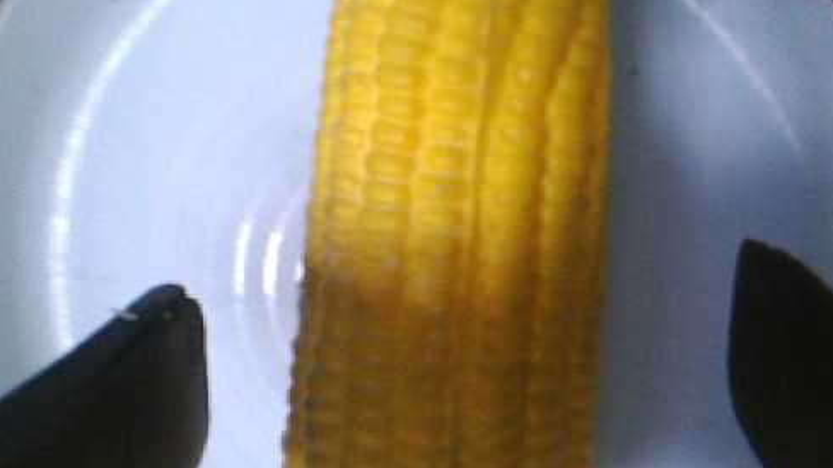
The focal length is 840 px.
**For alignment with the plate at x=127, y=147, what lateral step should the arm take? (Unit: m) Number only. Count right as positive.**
-0.072

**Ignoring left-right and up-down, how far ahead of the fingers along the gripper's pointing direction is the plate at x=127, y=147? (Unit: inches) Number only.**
2.5

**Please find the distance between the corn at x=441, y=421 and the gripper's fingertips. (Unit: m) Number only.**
0.012

